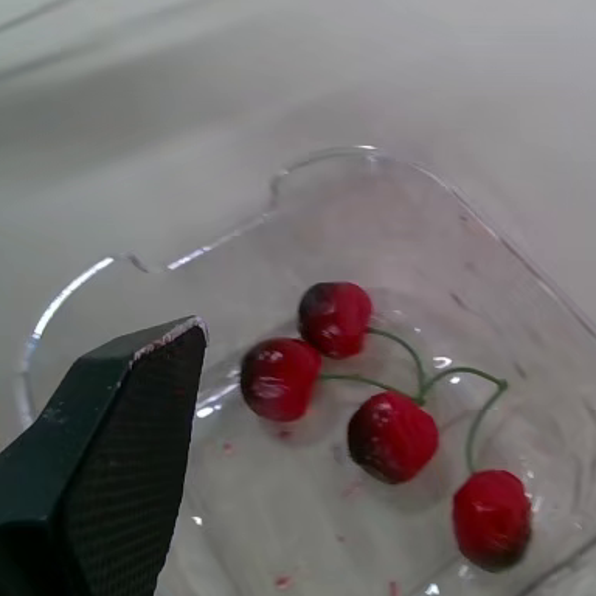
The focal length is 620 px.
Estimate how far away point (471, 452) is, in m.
0.230
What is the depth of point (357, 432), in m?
0.219
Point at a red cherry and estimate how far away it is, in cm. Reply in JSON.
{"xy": [391, 433], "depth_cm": 21.4}
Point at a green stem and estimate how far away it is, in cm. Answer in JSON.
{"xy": [370, 331], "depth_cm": 25.5}
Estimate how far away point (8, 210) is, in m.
0.297
